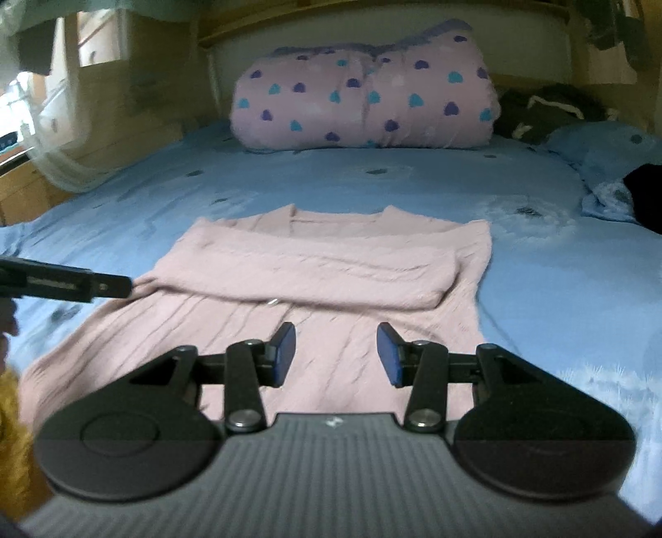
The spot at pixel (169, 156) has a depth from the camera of 120.1 centimeters.
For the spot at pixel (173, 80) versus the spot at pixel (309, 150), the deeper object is the spot at pixel (173, 80).
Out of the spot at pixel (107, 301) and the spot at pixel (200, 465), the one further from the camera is the spot at pixel (107, 301).
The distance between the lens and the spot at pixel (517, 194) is 50.1 centimeters.
